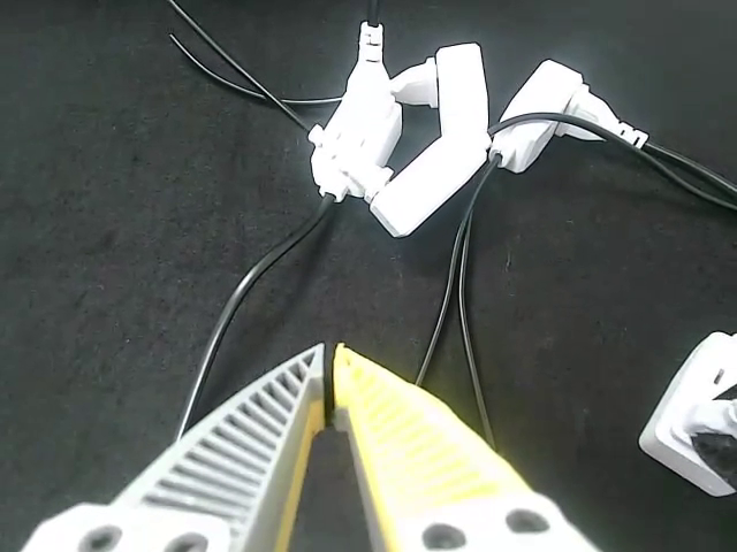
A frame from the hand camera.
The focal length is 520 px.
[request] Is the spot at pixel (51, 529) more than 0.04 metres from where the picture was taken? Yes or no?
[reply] Yes
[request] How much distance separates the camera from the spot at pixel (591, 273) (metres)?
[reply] 0.220 metres
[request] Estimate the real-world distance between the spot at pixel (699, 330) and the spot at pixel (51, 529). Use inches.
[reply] 8.7 inches
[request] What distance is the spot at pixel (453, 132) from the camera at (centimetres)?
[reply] 23.3 centimetres
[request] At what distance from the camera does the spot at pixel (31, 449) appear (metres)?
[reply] 0.197 metres
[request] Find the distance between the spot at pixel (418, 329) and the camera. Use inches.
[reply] 8.3 inches
